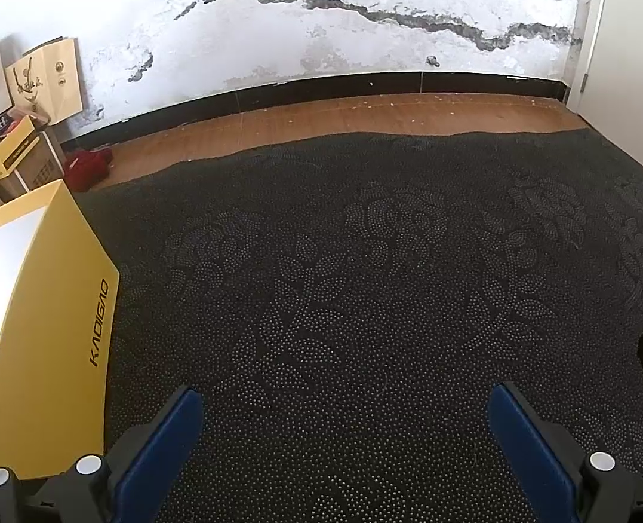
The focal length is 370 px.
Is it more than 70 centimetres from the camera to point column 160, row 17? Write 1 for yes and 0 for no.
1

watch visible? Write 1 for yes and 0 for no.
0

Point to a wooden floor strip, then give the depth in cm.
column 340, row 118, 134.0 centimetres

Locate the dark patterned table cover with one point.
column 400, row 285

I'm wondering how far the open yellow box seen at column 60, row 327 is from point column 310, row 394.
16.3 centimetres

